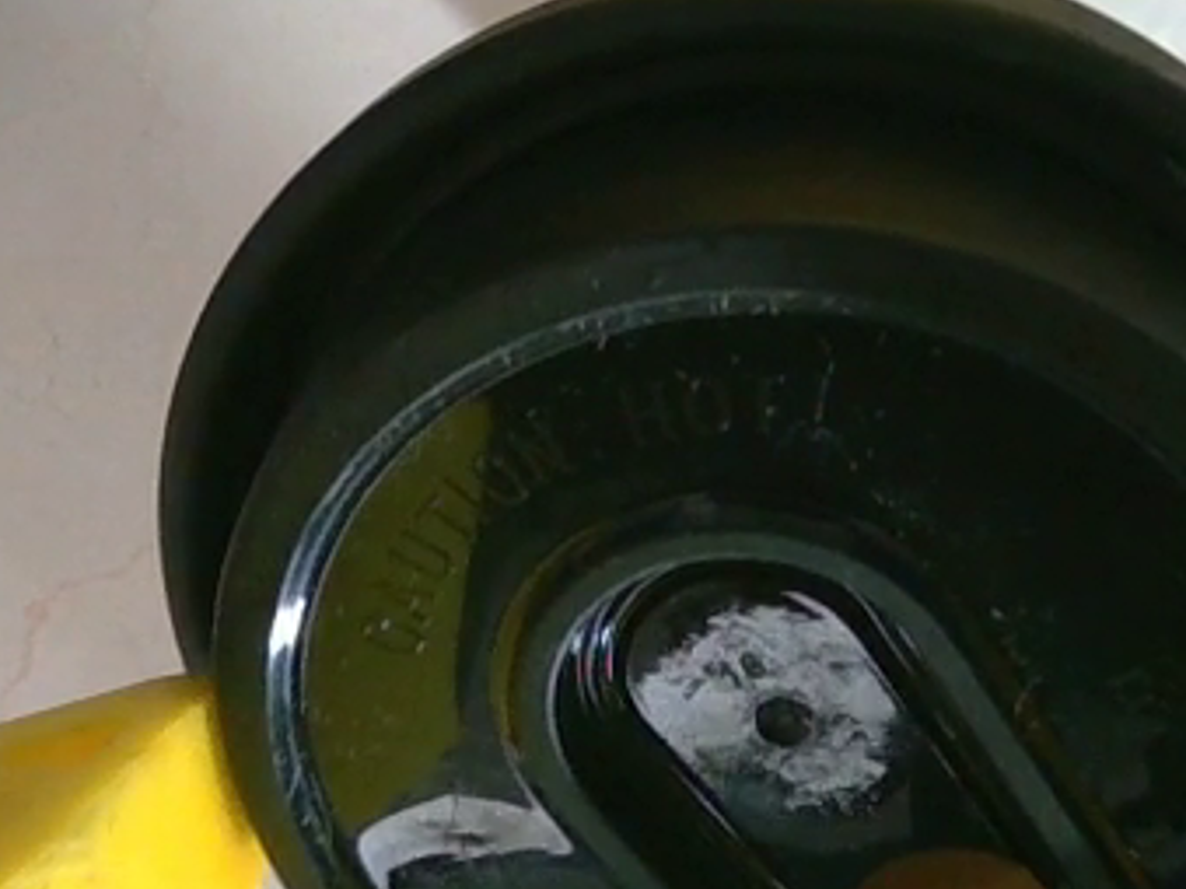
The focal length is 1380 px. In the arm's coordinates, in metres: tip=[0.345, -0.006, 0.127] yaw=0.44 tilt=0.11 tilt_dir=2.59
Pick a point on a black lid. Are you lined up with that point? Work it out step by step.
Black lid: pixel (781, 572)
Spot straight below the gripper: (793, 747)
Gap right in the image ~ 0.000 m
Gap up in the image ~ 0.016 m
Image right, in the arm's axes = (cos(yaw), sin(yaw)) = (cos(0.44), sin(0.44)) = (0.905, 0.426)
Image up, in the arm's axes = (-sin(yaw), cos(yaw)) = (-0.426, 0.905)
Move = gap right * image right + gap up * image up = 0.000 * (0.905, 0.426) + 0.016 * (-0.426, 0.905) = (-0.007, 0.014) m
New position = tip + move = (0.345, -0.006) + (-0.007, 0.014) = (0.338, 0.008) m
Length of the move = sqrt((-0.007)**2 + 0.014**2) = 0.016 m
Lined up (within 0.02 m)? 0.016 < 0.02, so yes
